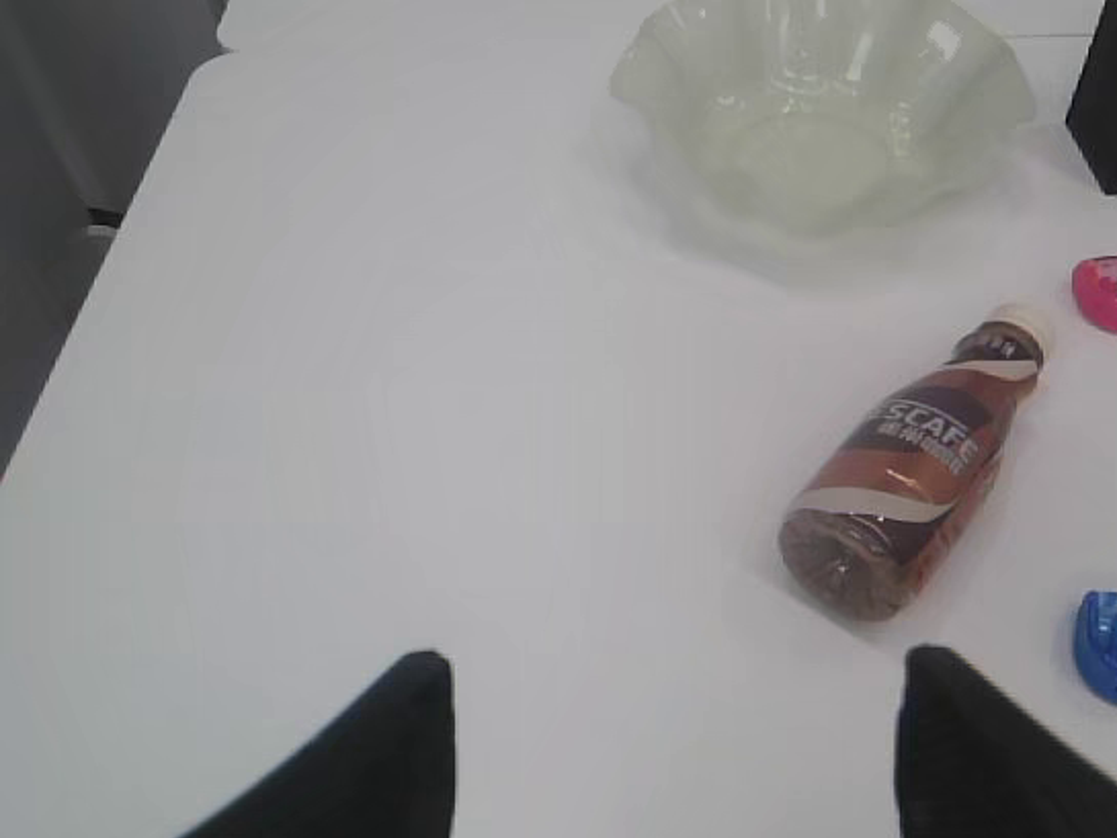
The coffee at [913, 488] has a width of fifty-four millimetres.
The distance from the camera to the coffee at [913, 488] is three hundred sixty-seven millimetres.
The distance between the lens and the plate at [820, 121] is six hundred three millimetres.
